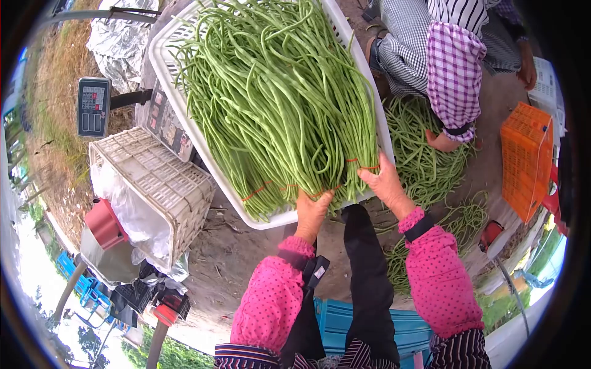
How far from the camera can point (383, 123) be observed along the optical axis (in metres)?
0.35

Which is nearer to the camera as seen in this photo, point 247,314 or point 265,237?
point 247,314

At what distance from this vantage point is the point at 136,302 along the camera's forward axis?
3.007 ft

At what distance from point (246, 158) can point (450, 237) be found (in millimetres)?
479

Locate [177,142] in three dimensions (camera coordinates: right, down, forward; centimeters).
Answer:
(-43.4, -15.3, 67.1)

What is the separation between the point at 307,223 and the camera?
36.3 centimetres

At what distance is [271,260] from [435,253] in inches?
11.52

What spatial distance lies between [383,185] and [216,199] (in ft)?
2.64

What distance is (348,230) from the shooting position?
0.61 metres

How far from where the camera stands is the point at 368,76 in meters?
0.30

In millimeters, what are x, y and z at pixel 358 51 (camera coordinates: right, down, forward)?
(143, -246, 282)

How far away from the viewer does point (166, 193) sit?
59.1cm

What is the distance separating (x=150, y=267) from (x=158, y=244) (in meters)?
1.18

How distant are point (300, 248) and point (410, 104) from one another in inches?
22.95

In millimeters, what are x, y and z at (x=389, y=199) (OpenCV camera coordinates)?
(191, 36, 306)

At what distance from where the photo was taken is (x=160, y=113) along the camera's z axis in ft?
2.11

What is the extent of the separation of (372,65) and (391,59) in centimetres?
24.6

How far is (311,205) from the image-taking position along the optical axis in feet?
1.25

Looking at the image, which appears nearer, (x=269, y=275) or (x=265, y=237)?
(x=269, y=275)

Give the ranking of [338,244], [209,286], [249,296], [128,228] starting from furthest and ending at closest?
[209,286] → [338,244] → [128,228] → [249,296]

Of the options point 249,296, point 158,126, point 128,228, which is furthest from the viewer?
point 158,126

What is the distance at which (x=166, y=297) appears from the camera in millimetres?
1622
